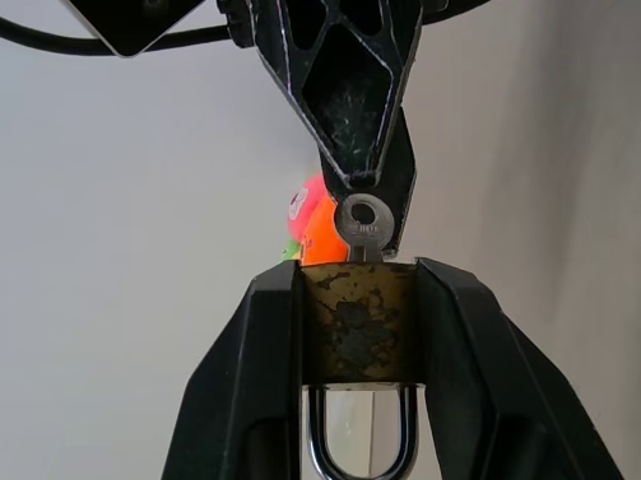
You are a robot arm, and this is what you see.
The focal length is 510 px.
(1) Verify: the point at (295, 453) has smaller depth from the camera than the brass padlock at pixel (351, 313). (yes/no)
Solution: Yes
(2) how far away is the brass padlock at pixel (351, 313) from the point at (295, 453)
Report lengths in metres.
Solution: 0.030 metres
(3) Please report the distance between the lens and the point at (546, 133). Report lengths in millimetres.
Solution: 211 millimetres
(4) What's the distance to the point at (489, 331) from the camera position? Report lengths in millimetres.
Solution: 71 millimetres
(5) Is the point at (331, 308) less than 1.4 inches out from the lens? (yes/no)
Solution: No
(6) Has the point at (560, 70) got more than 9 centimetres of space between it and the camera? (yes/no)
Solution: Yes
